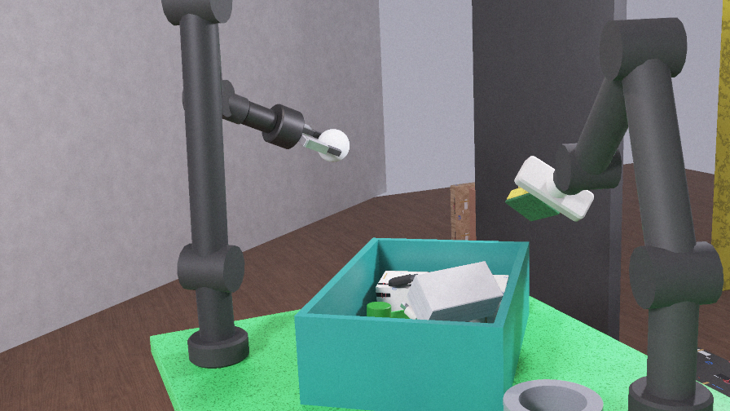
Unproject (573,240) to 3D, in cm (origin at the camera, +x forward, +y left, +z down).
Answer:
(212.7, -54.4, 9.1)

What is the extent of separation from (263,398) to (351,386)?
129mm

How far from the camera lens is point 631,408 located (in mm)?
961

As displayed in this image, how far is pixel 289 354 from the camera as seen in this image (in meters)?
1.21

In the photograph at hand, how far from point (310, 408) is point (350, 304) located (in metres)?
0.22

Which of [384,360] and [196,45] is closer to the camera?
[384,360]

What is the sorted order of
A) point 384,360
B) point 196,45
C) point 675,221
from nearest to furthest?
point 675,221 < point 384,360 < point 196,45

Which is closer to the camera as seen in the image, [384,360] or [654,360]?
[654,360]

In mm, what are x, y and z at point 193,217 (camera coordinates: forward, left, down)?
(1151, 243, 17)

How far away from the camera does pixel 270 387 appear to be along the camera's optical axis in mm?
1100

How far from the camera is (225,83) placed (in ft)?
4.83

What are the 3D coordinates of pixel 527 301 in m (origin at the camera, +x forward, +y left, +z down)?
(1.293, -0.258, 0.152)

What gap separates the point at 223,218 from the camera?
1.16 meters

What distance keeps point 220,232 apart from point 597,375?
554 millimetres

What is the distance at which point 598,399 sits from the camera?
3.008ft

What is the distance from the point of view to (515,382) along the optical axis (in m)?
1.08

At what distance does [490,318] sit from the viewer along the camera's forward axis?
1.25 m

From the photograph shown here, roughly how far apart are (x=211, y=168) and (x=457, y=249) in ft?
1.42

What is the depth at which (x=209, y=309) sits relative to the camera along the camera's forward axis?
1.17m

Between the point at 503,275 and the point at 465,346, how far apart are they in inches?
13.38

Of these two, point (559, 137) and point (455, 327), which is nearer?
point (455, 327)

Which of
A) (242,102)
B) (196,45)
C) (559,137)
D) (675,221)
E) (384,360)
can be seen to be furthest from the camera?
(559,137)

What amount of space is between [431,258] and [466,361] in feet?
1.26
